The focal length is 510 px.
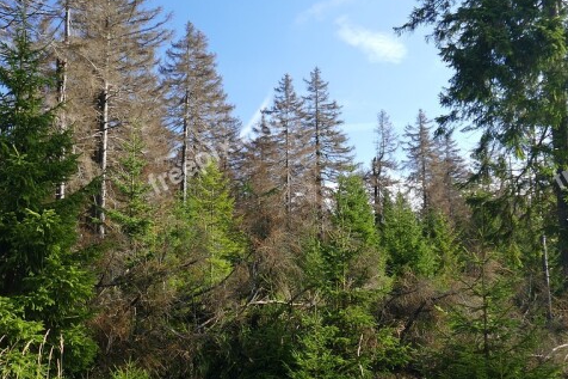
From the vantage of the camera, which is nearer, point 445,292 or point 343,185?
point 445,292

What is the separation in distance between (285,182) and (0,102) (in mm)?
20846

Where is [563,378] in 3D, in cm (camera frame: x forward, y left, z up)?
(924, -476, -323)

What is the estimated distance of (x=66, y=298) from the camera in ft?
23.7

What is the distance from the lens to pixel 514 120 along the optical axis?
30.9 ft

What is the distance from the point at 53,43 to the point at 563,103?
1030cm

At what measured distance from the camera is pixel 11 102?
7.54 m

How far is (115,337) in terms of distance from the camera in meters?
8.91

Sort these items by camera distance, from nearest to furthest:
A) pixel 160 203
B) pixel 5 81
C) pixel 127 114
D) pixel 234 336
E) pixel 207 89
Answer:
pixel 5 81
pixel 234 336
pixel 160 203
pixel 127 114
pixel 207 89

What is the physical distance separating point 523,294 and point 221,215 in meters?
10.4

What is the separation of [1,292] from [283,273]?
503cm

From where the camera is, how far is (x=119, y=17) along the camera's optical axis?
18.1 meters

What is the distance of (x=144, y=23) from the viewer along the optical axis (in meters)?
20.0

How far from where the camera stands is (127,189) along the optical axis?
1218cm

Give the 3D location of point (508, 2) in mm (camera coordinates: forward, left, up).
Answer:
(8805, -3674, 3068)

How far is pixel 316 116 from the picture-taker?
103 ft

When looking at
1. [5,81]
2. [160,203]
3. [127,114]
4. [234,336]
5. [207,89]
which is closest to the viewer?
[5,81]

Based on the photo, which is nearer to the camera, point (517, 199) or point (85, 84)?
point (517, 199)

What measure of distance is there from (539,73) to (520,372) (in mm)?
4624

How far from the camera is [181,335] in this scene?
917 cm

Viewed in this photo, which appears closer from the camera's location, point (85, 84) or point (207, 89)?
point (85, 84)

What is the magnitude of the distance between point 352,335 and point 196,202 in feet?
36.0

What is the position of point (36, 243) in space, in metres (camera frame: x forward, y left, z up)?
(7.03, 3.51, -0.76)
